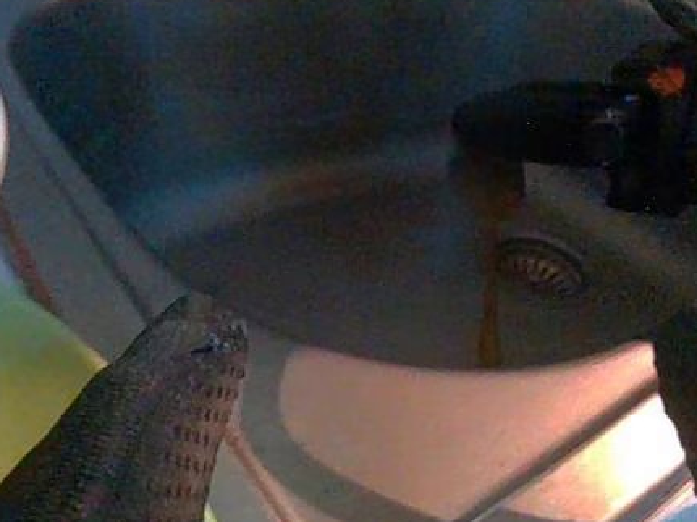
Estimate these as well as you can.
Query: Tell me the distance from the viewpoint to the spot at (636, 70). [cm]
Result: 23 cm
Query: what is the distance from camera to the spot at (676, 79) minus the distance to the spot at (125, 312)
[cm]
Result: 5 cm
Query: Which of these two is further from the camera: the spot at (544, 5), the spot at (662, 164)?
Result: The spot at (544, 5)
